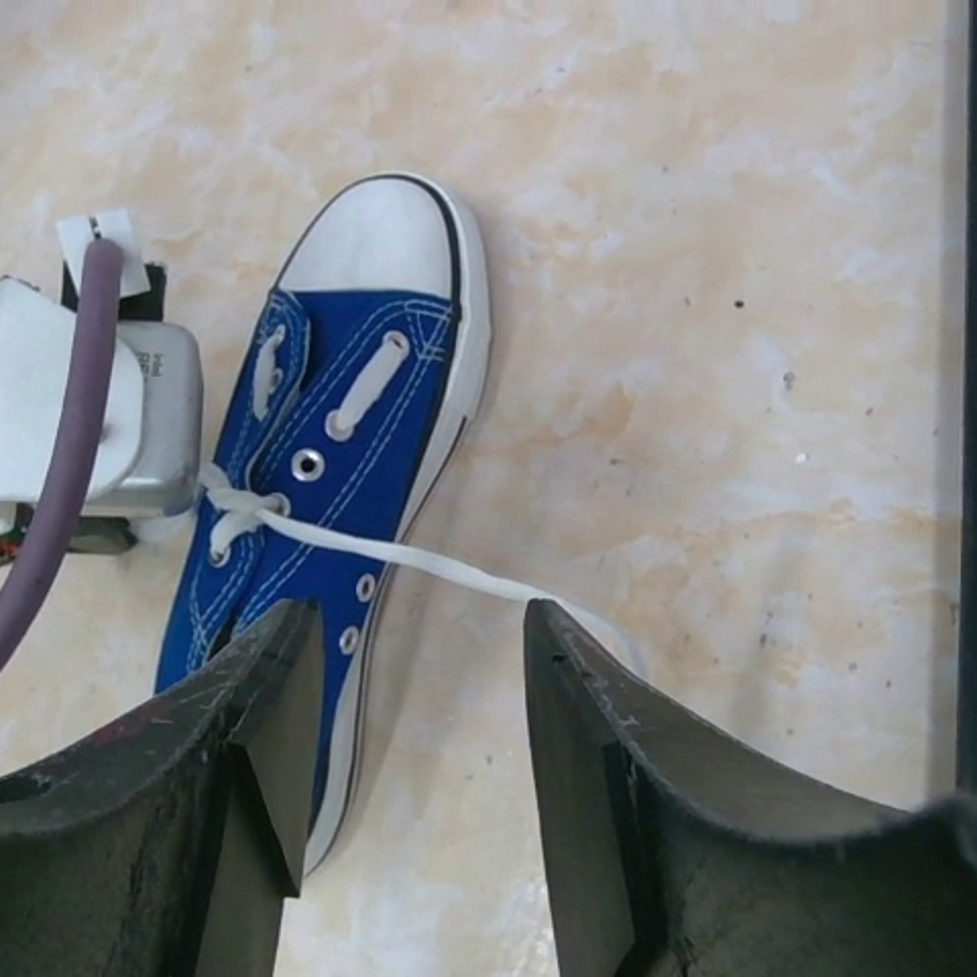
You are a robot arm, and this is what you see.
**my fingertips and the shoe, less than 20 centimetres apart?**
yes

